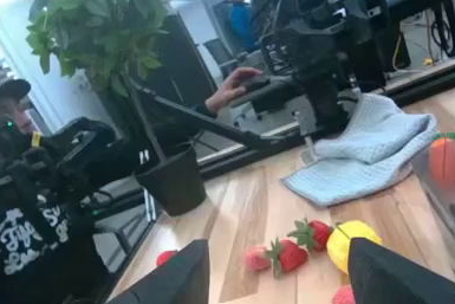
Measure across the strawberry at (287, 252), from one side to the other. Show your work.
Physical size ≈ 3.2 cm
Edge pixels: (272, 260), (300, 247)
Apparent size = sqrt((300 - 272)^2 + (260 - 247)^2) = 31 px
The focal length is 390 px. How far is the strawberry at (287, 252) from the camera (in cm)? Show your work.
Depth = focal length * physical size / apparent size = 390 * 3.2 / 31 = 40.3 cm
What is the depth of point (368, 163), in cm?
51.3
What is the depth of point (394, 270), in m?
0.083
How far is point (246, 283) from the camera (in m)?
0.424
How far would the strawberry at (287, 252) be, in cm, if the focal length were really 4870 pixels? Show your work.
Depth = focal length * physical size / apparent size = 4870 * 3.2 / 31 = 502.7 cm
